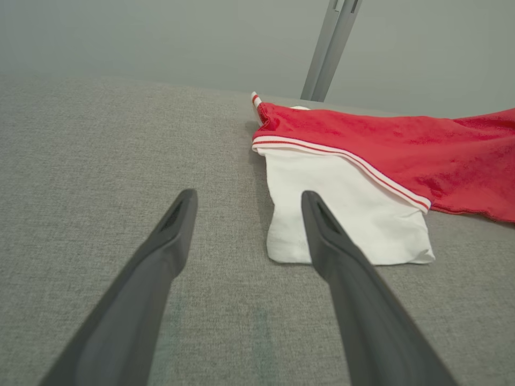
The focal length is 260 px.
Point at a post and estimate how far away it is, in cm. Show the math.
Position in the image: (331, 49)
Edge pixels: (316, 45), (342, 53)
Span in the image = sqrt((342 - 316)^2 + (53 - 45)^2) = 27 px
Actual span ≈ 6.9 cm
Depth = focal length * actual span / span in the image = 260 * 6.9 / 27 = 66.4 cm
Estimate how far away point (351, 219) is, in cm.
20.7
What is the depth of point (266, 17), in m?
0.58
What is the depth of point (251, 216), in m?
0.20
